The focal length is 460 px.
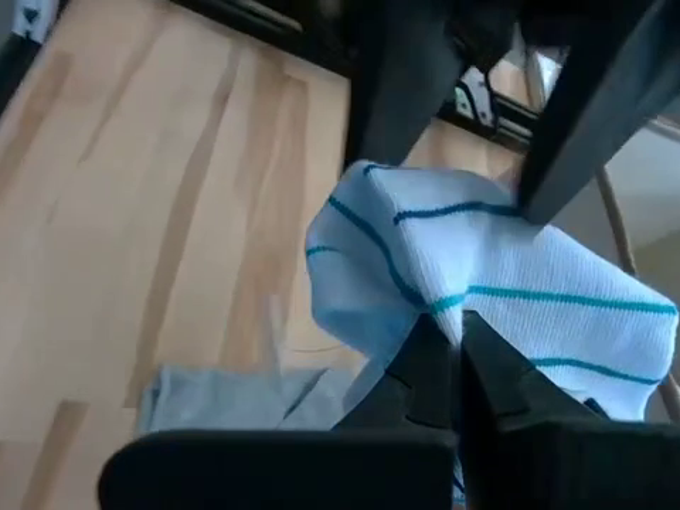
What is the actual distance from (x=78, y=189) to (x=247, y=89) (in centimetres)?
18.2

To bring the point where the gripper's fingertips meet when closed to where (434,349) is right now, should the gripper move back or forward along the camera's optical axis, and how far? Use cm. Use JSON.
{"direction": "back", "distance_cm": 2.4}

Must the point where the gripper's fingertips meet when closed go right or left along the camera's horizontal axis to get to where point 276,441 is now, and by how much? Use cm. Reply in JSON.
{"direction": "left", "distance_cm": 2.8}

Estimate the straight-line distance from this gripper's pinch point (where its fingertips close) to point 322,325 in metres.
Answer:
0.028

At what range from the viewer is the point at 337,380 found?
1.190ft

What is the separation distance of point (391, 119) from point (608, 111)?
0.055 m

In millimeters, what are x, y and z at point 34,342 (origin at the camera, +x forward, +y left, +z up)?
(309, 191, -55)

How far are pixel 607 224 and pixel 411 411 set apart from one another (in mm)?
278

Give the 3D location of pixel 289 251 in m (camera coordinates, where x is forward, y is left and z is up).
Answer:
(0.405, 0.042, 0.003)

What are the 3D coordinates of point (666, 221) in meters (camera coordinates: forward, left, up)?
(0.495, -0.382, 0.039)

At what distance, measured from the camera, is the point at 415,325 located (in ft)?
0.312

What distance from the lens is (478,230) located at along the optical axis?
0.103 m

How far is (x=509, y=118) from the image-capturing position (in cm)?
60.0

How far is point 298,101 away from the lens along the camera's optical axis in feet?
1.573

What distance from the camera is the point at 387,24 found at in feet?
0.408

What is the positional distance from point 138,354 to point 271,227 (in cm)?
14.5

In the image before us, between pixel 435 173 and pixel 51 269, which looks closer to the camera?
pixel 435 173

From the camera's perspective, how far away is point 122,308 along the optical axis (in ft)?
1.102

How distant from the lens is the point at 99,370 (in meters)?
0.315

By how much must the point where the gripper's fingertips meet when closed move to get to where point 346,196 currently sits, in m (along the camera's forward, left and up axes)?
(0.004, 0.021, 0.033)

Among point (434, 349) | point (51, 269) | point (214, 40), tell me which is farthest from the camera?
point (214, 40)

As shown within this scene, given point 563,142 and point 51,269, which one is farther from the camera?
point 51,269

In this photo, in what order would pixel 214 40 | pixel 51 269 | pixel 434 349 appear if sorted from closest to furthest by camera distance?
pixel 434 349, pixel 51 269, pixel 214 40

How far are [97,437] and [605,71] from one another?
330 millimetres

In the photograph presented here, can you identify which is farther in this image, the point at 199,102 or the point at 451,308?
the point at 199,102

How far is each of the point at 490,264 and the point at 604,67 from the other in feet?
0.155

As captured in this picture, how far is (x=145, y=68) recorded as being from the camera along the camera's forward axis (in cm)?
42.4
